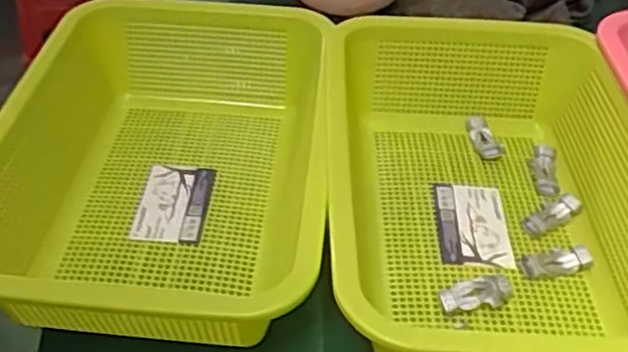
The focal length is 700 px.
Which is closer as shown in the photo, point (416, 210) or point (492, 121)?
point (416, 210)

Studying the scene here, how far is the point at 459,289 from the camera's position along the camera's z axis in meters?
0.395

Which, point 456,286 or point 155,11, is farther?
point 155,11

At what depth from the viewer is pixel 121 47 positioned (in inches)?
19.56

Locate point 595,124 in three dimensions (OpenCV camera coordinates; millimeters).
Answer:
(188, -35, 474)

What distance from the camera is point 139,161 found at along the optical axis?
1.578ft

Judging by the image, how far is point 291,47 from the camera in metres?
0.500

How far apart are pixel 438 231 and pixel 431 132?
9.7cm

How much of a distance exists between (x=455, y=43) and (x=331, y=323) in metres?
0.222

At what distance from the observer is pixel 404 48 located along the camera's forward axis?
0.487 meters

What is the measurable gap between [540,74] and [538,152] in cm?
5.6

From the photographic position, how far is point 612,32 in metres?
0.480

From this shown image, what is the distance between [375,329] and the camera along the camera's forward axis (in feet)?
0.995

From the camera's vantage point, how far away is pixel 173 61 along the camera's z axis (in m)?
0.508

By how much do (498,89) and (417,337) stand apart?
260 mm

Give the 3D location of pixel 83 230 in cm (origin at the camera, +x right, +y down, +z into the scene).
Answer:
(-14.5, 3.4, 43.4)

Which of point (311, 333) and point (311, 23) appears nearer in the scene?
point (311, 333)

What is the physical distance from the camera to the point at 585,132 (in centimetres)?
48.1

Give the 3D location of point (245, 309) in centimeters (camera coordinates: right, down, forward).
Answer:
(-3.1, 5.9, 31.1)

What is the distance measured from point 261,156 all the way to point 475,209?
0.493 ft

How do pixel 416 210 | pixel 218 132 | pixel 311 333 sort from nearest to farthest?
1. pixel 311 333
2. pixel 416 210
3. pixel 218 132

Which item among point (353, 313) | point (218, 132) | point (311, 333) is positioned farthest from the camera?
point (218, 132)
